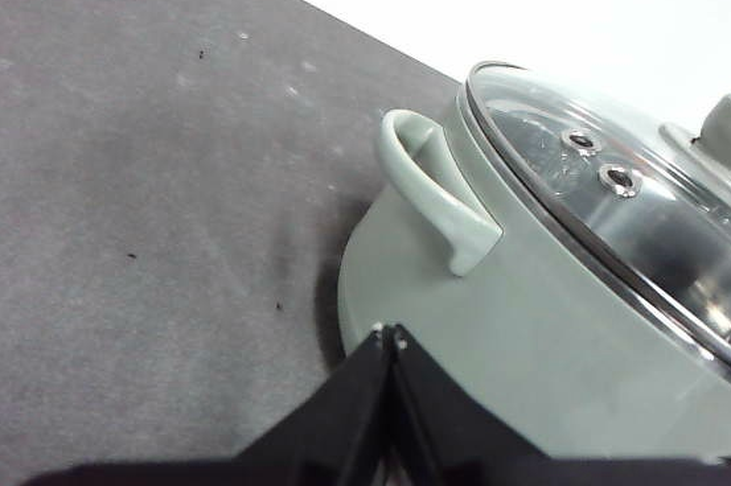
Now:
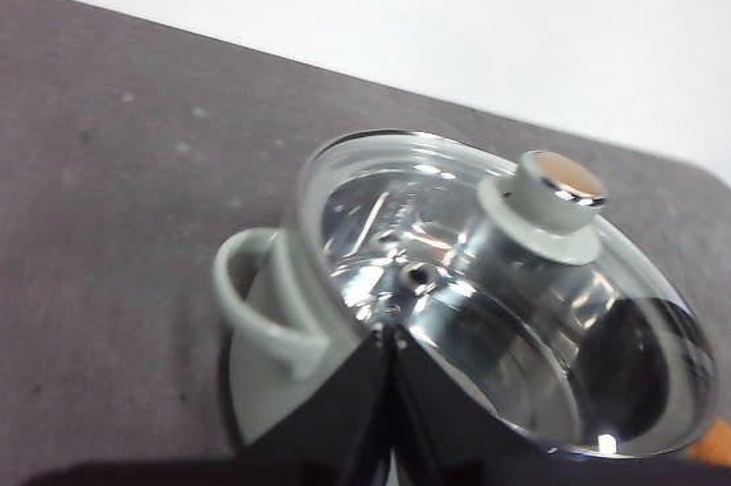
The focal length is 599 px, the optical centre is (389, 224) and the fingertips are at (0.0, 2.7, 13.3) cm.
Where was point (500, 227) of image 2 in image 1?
[693, 164]
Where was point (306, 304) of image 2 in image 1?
[475, 188]
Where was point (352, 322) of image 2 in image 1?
[539, 209]
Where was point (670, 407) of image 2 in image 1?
out of view
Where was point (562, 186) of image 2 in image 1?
out of view
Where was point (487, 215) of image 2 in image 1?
[679, 149]
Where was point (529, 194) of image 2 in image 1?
out of view
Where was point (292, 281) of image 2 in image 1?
[456, 166]
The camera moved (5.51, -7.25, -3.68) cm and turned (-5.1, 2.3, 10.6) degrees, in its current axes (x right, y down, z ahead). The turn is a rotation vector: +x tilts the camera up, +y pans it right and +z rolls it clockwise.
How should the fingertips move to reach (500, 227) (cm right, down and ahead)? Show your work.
In image 1: (693, 164)
Lens distortion: small
Without the rotation = (693, 164) rotated by (5.1, -2.3, -10.6) degrees = (647, 59)
Parallax in y = 59 - 227 = -168 px
Pixels from centre = 59 - 224 = -165 px
Depth = (focal length * move down - pixels from centre * move ahead) / parallax = (599 * (-7.25) - (-165) * (-3.68)) / (-168) = (-4342.75 - 607.2) / (-168) = -4949.95 / (-168) = 29.5 cm
Right of the camera = (x - centre x) * depth / focal length = (500 - 389) * 29.5 / 599 = 5.5 cm
Down from the camera = (y - centre y) * depth / focal length = (227 - 224) * 29.5 / 599 = 0.1 cm
Offset = (right, down, depth) - fingertips = (5.5, 0.1, 29.5) - (0.0, 2.7, 13.3) = (5.5, -2.6, 16.2) cm
If I closed now, would that point be between the fingertips? no
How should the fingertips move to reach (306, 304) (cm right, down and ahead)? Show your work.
In image 1: (475, 188)
Lens distortion: small
Without the rotation = (475, 188) rotated by (5.1, -2.3, -10.6) degrees = (438, 122)
Parallax in y = 122 - 304 = -182 px
Pixels from centre = 122 - 224 = -102 px
Depth = (focal length * move down - pixels from centre * move ahead) / parallax = (599 * (-7.25) - (-102) * (-3.68)) / (-182) = (-4342.75 - 375.36) / (-182) = -4718.11 / (-182) = 25.9 cm
Right of the camera = (x - centre x) * depth / focal length = (306 - 389) * 25.9 / 599 = -3.6 cm
Down from the camera = (y - centre y) * depth / focal length = (304 - 224) * 25.9 / 599 = 3.5 cm
Offset = (right, down, depth) - fingertips = (-3.6, 3.5, 25.9) - (0.0, 2.7, 13.3) = (-3.6, 0.8, 12.6) cm
If I closed now, would that point be between the fingertips? no
